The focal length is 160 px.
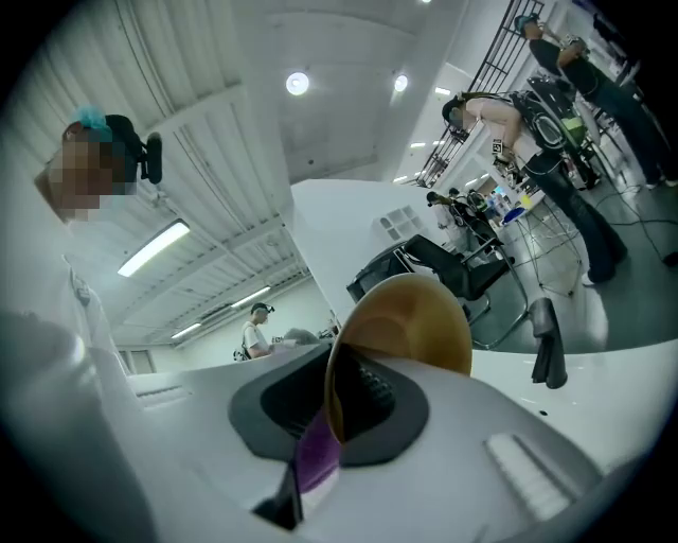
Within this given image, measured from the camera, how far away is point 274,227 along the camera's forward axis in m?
2.506

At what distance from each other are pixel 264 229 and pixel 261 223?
0.429 ft

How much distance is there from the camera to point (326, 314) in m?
4.401

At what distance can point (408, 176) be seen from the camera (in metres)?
7.405

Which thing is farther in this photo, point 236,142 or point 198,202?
point 198,202

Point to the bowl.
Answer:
[407, 323]

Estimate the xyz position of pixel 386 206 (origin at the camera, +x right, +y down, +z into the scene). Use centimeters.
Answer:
(108.2, -124.3, 315.5)

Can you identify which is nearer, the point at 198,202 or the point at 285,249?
the point at 198,202

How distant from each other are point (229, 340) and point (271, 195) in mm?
4366

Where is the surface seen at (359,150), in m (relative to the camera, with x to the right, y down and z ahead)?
(1.031, -4.702, 5.668)

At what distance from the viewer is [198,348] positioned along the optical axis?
149.49 inches

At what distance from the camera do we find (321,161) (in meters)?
5.372

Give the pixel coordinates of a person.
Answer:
(254, 334)

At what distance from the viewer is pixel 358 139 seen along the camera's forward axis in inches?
202.47

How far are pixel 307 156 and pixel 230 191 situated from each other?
4278 mm

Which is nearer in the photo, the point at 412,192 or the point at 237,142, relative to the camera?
the point at 237,142

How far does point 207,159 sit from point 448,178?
6.164 meters

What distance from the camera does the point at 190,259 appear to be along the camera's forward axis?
2.117 m

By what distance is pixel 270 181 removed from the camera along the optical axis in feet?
5.398
